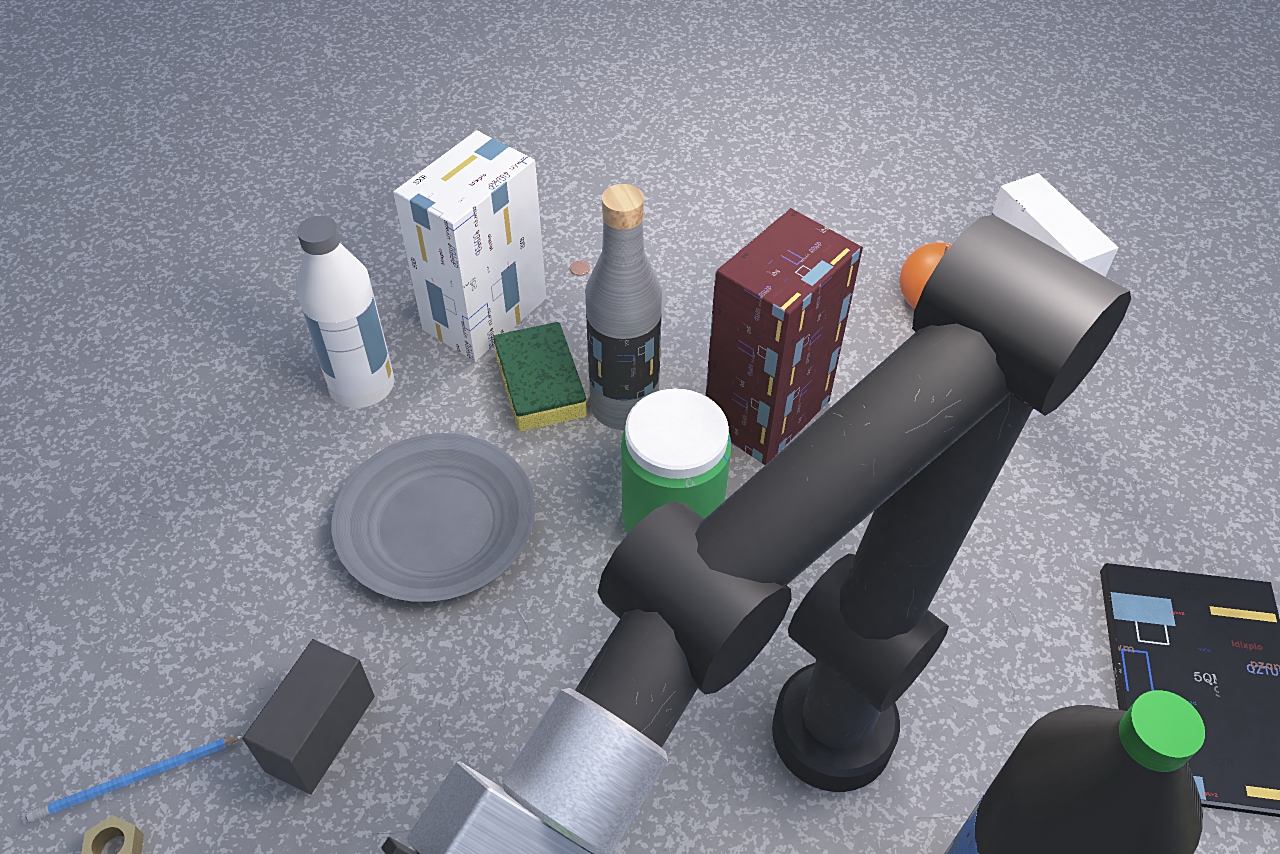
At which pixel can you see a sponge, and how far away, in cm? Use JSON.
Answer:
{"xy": [540, 376], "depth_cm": 97.1}

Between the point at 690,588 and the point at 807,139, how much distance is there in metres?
0.81

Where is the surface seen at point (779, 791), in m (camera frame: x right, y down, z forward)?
(0.096, 0.250, 0.775)

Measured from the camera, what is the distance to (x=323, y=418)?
3.200ft

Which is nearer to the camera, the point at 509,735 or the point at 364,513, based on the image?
the point at 509,735

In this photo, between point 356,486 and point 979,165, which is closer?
point 356,486

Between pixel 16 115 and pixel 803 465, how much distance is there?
43.43 inches

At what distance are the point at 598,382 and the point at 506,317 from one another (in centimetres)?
13.9

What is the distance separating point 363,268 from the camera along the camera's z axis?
2.963ft

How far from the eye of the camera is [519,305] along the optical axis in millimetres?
1031

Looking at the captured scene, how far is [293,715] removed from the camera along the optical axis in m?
0.74

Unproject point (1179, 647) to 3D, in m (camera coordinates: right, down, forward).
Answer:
(0.397, 0.162, 0.830)

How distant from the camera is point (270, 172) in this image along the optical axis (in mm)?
1179

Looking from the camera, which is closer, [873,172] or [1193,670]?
[1193,670]

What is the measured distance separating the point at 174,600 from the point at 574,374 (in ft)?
1.20

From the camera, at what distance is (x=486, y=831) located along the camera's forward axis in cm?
48.3

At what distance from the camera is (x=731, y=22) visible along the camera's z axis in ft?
4.45

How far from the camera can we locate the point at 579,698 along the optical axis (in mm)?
517
